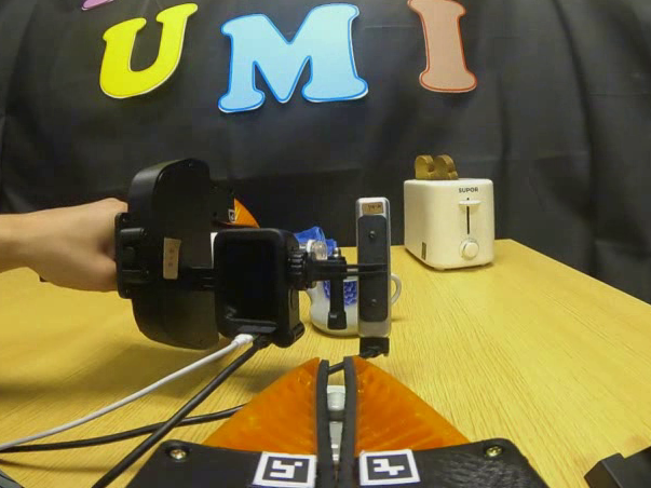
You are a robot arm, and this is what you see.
What is the distance between the camera and the point at 422,189 in mm? Format: JSON
Answer:
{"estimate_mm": 552}
Does the point at 463,387 appear closer to the camera than the point at 286,65 in this picture? Format: JSON
Answer:
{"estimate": true}
Compute the norm of the vector from the point at 463,387 to the point at 422,189. Measure in mm. Format: JSON
Answer:
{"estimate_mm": 398}
